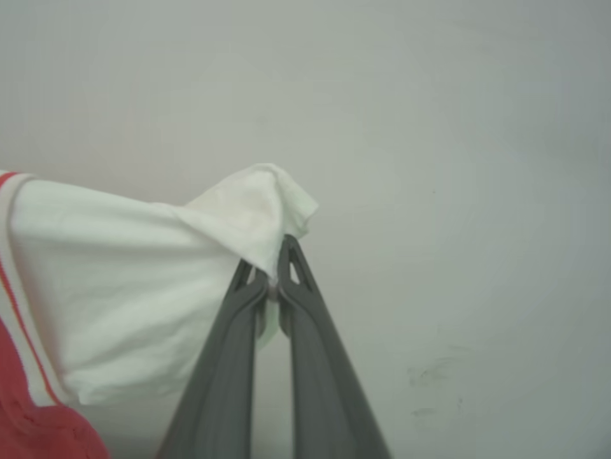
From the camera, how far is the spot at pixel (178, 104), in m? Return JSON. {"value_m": 0.309}
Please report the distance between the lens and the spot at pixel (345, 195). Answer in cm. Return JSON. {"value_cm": 38.0}
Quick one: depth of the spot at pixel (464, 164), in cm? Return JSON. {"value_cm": 39.2}
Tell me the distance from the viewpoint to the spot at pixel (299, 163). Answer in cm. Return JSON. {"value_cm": 35.6}
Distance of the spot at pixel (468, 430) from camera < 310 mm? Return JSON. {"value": false}
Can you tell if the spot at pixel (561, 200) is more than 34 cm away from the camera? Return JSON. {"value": true}
